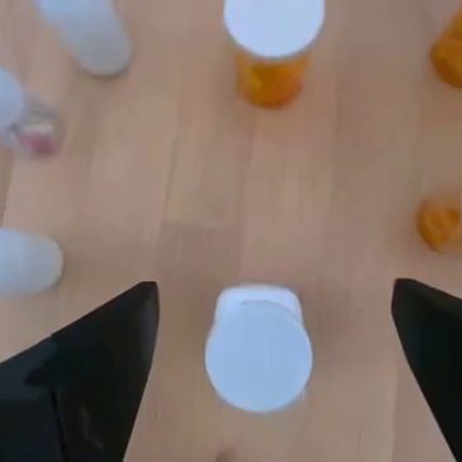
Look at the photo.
**Estimate the sideways and vertical offset of the bottle from the gripper's line of sight. Report lengths in centimeters.**
Needs 1 cm to the left and 4 cm down to point at the bottle.

